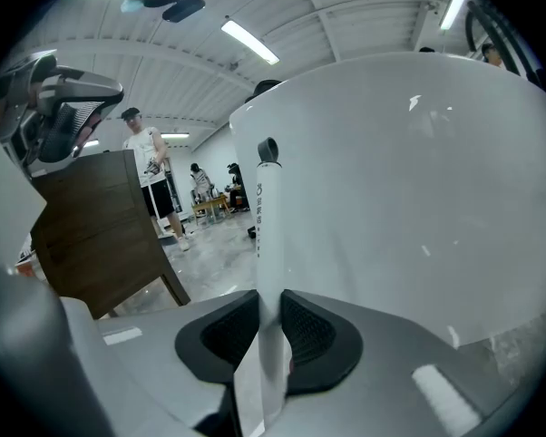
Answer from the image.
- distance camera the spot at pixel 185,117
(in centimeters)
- Close to 269.4 centimeters.
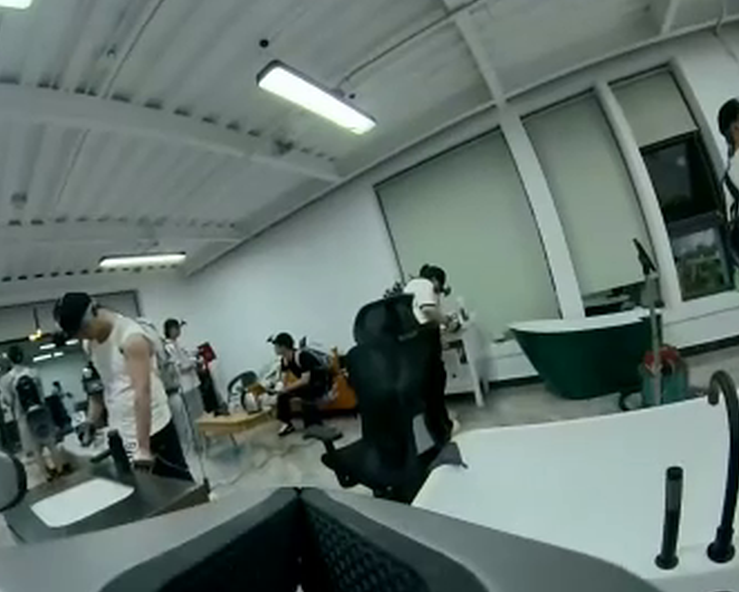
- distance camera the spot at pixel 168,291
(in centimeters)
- Close to 449.9 centimeters.
